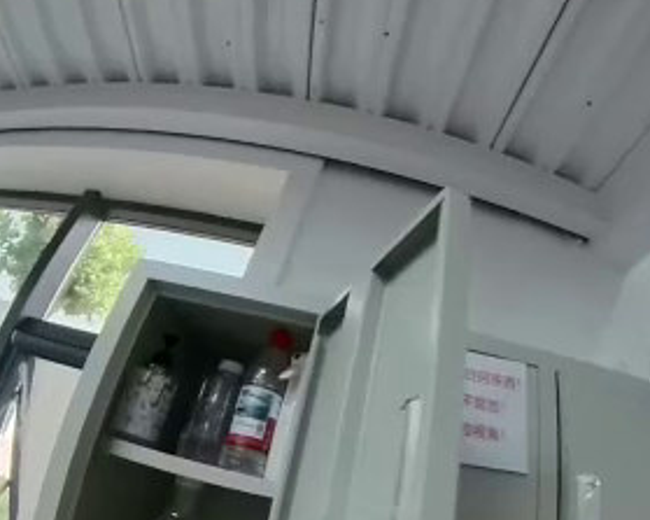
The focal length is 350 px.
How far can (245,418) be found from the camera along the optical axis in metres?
0.456

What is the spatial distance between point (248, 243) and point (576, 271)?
1326 mm

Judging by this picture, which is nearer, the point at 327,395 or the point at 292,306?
the point at 327,395

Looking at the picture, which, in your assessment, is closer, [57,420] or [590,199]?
[57,420]

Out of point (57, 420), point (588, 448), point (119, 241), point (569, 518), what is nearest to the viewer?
point (569, 518)

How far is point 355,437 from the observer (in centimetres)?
23.5

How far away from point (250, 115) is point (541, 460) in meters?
1.345

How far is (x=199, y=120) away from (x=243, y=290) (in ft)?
3.546

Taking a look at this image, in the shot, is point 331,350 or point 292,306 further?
point 292,306

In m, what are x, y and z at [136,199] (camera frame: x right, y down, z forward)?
(-0.836, -0.295, 1.553)

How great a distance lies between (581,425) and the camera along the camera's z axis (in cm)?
35.6

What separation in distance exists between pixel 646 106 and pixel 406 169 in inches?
35.70

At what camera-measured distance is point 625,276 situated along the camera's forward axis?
118.8cm

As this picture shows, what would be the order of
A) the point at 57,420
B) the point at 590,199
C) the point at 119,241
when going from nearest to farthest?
the point at 57,420 < the point at 590,199 < the point at 119,241

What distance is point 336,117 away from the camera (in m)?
1.326

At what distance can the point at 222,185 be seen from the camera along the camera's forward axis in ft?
4.603

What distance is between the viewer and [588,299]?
3.595 feet

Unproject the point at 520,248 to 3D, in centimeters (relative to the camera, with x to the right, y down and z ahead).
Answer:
(71.8, -7.1, 121.0)

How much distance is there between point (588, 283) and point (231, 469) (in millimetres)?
1368

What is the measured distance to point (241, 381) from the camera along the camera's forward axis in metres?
0.552

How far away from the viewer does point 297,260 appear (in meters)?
1.089

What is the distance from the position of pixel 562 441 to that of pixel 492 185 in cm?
106.3

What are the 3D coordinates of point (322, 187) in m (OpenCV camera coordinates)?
(-0.010, -0.257, 1.286)
